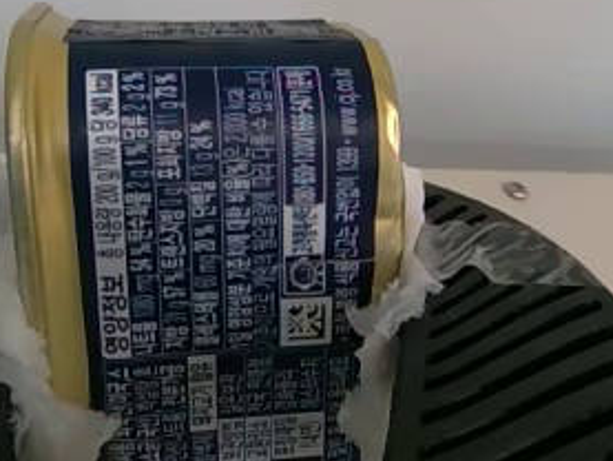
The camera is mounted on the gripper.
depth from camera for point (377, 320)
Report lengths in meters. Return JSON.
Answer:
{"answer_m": 0.107}
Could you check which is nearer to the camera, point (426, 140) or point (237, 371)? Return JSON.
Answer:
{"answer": "point (237, 371)"}
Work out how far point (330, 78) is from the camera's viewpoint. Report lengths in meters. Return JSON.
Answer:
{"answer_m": 0.101}
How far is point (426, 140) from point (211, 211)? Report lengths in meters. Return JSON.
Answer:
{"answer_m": 0.438}
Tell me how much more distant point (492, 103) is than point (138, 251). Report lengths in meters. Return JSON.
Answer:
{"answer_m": 0.417}
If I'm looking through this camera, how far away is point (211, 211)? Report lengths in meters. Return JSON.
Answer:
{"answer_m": 0.100}
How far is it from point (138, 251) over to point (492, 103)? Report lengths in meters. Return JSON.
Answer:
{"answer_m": 0.444}
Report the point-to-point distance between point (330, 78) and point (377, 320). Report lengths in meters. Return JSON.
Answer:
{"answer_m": 0.030}
